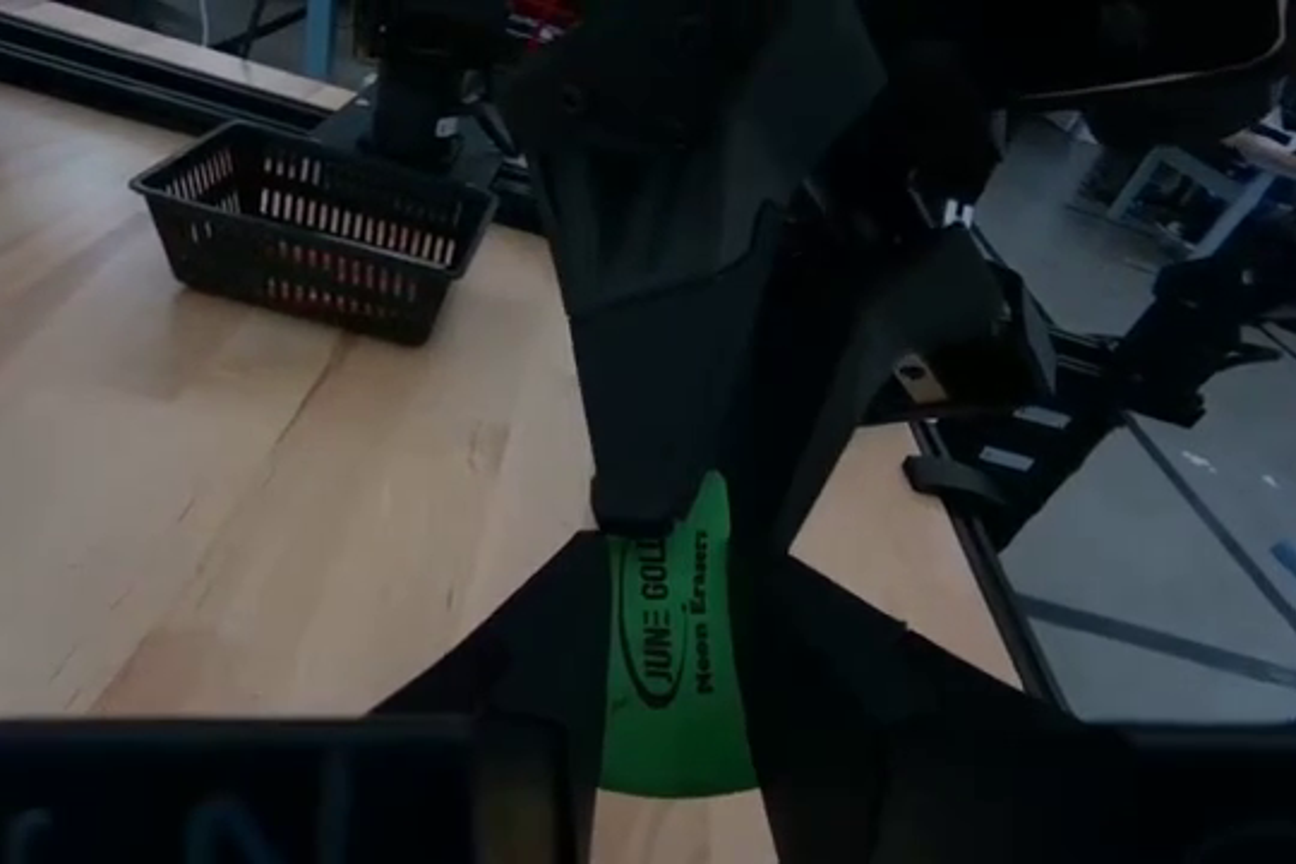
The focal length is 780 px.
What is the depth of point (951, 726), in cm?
5.7
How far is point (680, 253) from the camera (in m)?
0.115
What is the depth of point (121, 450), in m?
0.299
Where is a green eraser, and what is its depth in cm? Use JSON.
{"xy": [668, 649], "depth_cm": 10.2}
